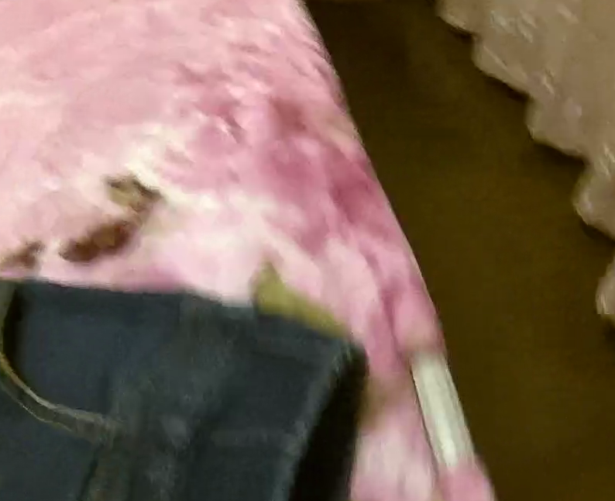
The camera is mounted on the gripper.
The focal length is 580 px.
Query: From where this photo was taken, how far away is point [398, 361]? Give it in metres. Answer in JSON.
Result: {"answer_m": 0.25}
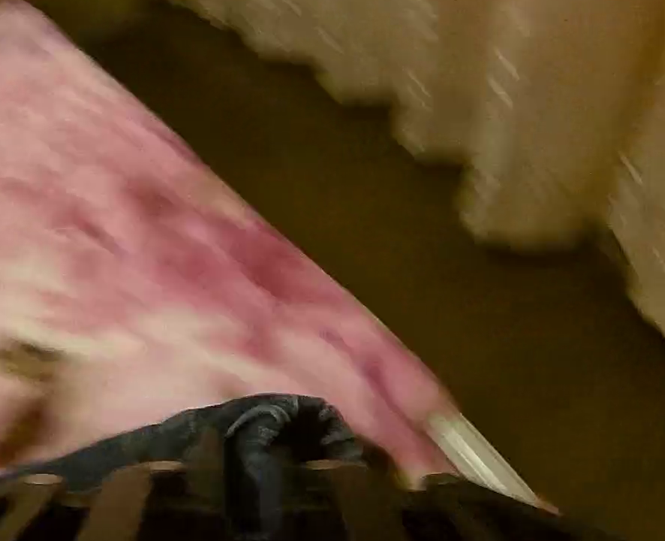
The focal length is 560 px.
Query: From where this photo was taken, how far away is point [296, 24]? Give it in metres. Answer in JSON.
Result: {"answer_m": 1.07}
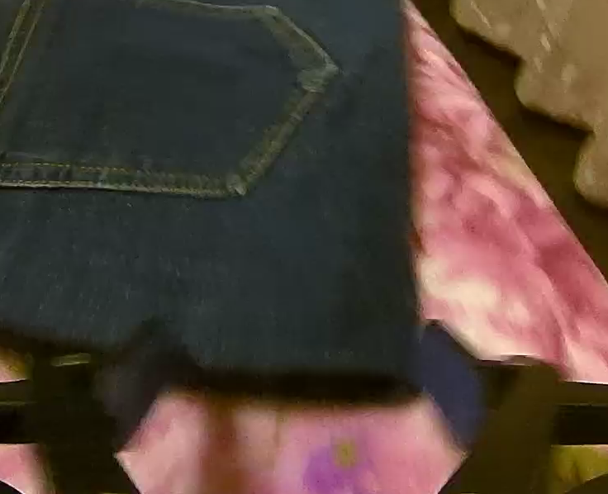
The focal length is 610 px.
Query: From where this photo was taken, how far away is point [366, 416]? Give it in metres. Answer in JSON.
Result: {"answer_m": 0.18}
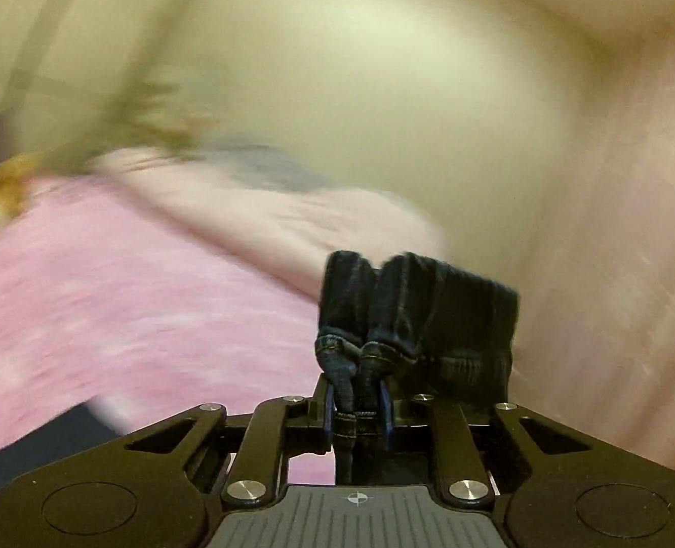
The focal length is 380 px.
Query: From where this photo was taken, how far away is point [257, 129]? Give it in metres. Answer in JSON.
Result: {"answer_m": 2.11}
